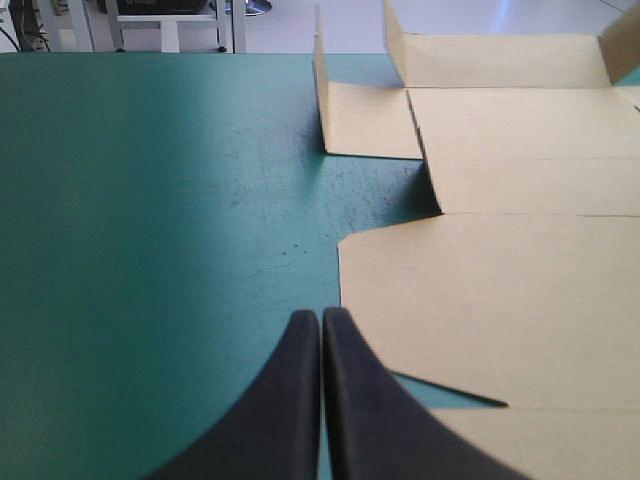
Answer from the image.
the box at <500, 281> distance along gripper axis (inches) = 9.6
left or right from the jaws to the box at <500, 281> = right
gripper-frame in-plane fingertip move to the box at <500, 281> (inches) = right by 5.7; down by 4.5
